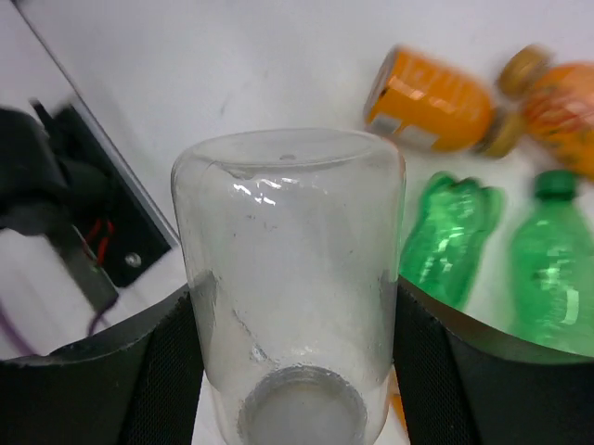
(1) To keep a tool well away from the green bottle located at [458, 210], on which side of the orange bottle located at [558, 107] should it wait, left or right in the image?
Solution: Right.
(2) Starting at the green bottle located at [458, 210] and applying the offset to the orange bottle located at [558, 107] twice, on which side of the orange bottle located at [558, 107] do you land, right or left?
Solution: Right.
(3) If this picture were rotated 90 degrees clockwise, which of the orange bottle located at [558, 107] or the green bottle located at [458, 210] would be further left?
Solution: The green bottle.
